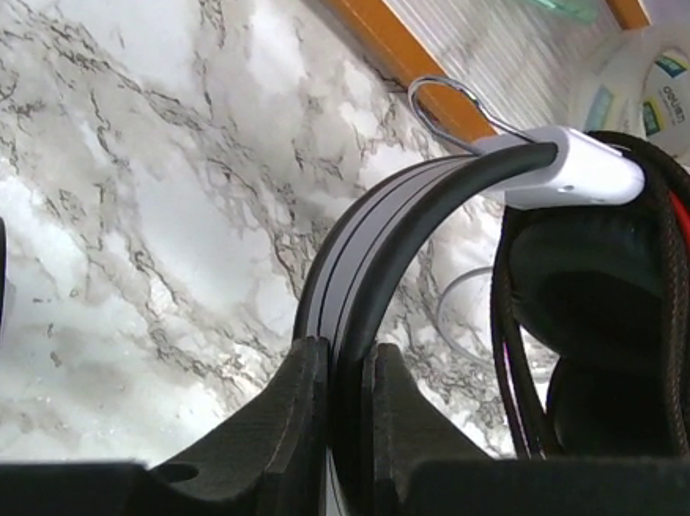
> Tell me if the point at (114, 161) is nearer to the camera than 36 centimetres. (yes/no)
yes
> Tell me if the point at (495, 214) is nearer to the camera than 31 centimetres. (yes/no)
no
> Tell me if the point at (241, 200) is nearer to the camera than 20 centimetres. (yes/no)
no
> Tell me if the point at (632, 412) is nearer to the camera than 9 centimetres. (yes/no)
no
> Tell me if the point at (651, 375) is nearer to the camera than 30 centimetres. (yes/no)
yes
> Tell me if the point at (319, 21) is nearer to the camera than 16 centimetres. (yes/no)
no
